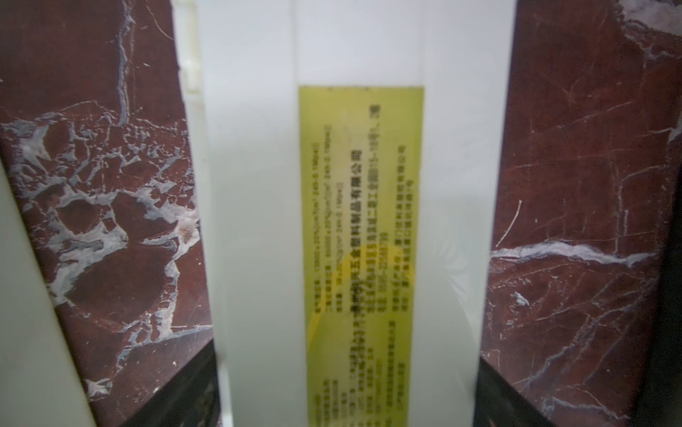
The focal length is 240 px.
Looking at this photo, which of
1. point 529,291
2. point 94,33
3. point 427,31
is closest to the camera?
point 427,31

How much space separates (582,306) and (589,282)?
1.8 cm

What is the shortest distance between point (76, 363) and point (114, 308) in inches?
1.99

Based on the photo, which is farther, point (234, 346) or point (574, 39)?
point (574, 39)

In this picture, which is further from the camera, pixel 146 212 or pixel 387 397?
pixel 146 212

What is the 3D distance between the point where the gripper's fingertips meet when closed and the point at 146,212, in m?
0.148

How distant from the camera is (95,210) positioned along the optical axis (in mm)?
156

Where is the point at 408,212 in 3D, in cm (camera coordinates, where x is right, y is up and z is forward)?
(1.9, -0.1, 6.3)

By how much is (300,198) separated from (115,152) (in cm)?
16.1

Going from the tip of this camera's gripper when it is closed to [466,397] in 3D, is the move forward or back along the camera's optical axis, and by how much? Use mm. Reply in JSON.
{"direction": "back", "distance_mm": 23}

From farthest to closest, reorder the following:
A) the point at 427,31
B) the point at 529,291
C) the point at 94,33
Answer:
the point at 529,291 → the point at 94,33 → the point at 427,31

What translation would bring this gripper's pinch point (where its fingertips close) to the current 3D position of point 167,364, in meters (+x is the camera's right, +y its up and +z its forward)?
(-0.124, -0.054, 0.080)

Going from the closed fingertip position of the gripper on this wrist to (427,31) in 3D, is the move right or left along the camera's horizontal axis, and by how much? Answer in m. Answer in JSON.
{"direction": "right", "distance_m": 0.021}

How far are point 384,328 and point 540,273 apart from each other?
0.575 ft

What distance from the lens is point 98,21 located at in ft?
0.458

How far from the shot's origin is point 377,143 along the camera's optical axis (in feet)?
0.198

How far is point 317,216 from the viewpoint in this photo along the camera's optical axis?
6.2cm

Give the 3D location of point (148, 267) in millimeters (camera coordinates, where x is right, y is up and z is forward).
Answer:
(-128, -36, 163)

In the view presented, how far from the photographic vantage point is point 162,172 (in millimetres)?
154

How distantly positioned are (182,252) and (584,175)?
28.2cm

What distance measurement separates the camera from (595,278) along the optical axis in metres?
0.178

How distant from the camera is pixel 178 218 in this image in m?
0.159

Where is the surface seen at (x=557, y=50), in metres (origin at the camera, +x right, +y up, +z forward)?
(0.142, 0.095, 0.152)

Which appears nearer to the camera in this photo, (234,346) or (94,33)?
(234,346)

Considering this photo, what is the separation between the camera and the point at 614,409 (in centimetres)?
19.8

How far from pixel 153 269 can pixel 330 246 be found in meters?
0.162

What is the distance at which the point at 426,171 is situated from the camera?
0.062m
